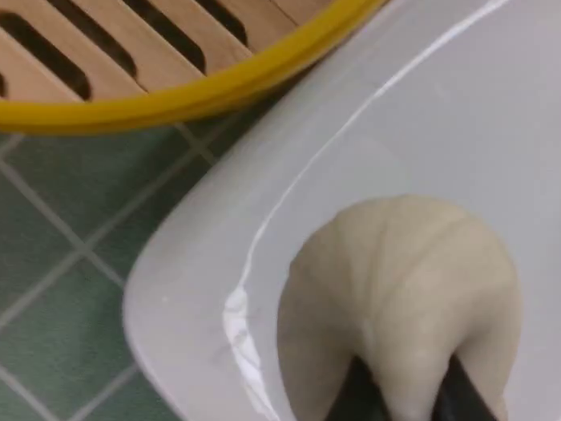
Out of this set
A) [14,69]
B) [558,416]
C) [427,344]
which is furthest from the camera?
[558,416]

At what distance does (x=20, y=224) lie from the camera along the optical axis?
0.772 feet

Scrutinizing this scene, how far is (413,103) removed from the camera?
0.722ft

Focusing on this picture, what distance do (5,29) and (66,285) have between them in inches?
3.08

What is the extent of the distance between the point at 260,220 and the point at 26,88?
0.07m

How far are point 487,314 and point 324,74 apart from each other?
120 mm

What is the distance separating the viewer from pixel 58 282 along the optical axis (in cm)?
23.6

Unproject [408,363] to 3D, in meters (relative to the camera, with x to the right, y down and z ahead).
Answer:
(0.016, 0.019, 0.089)

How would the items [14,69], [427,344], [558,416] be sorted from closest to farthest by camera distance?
[427,344]
[14,69]
[558,416]

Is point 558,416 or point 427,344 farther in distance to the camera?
point 558,416

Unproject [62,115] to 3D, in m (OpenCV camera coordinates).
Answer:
(-0.047, -0.021, 0.167)

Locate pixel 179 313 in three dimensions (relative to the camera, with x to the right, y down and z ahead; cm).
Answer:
(-3.0, 3.1, 22.1)

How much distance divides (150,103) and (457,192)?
0.339ft

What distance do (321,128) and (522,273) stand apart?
0.08 meters

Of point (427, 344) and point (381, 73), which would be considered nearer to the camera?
point (427, 344)

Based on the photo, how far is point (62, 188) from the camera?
0.767 ft

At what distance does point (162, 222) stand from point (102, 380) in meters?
0.05

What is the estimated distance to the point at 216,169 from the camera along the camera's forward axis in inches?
8.38

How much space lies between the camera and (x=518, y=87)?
22.0 centimetres

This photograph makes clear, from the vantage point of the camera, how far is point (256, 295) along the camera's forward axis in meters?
0.23

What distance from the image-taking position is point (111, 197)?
233 mm

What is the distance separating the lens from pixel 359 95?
0.715 ft
